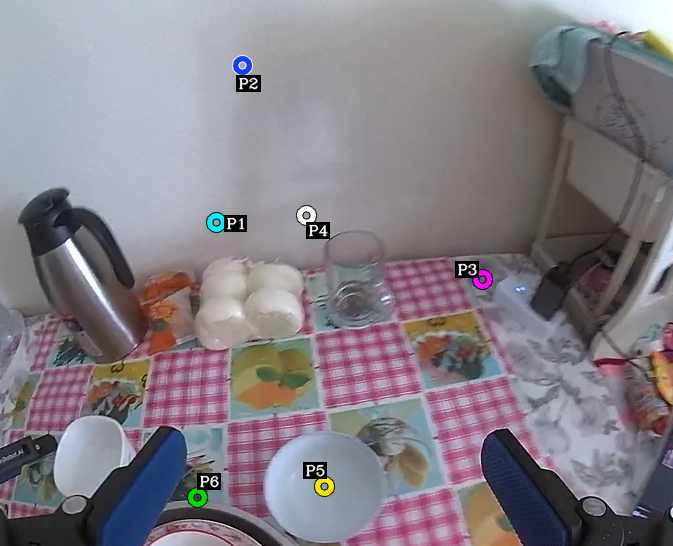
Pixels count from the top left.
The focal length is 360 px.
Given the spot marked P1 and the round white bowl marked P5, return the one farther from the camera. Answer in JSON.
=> {"result": "spot marked P1"}
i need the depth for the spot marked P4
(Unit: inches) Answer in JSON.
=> {"result_in": 22.8}
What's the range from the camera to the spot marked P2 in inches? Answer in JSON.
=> {"result_in": 16.1}
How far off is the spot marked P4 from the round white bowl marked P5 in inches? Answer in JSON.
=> {"result_in": 16.2}
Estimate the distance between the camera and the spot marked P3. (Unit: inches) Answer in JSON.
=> {"result_in": 22.2}
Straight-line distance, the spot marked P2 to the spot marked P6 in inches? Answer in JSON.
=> {"result_in": 21.3}
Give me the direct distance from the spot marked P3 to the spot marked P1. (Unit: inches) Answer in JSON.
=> {"result_in": 17.7}
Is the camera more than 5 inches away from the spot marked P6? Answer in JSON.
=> {"result": true}
